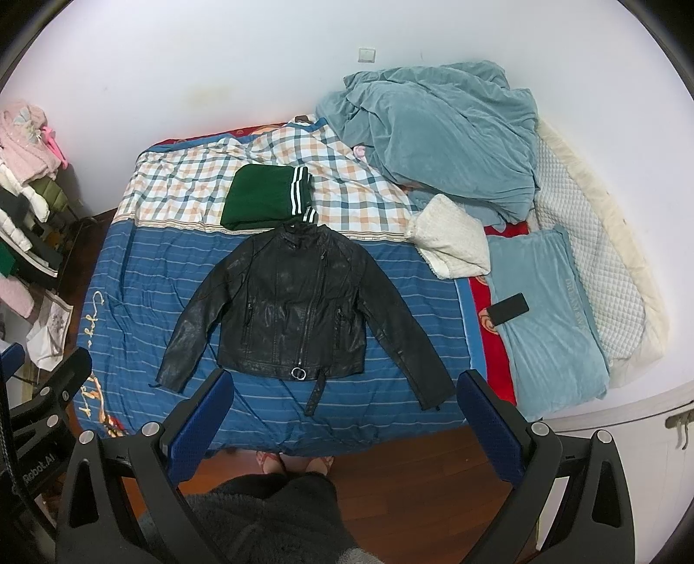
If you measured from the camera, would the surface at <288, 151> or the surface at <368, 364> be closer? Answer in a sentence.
The surface at <368, 364> is closer to the camera.

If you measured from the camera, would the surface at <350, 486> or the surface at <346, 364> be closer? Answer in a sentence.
The surface at <346, 364> is closer to the camera.

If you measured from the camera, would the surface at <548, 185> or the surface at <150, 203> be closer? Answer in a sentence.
The surface at <548, 185> is closer to the camera.

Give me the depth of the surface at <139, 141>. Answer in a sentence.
The depth is 101.6 centimeters.

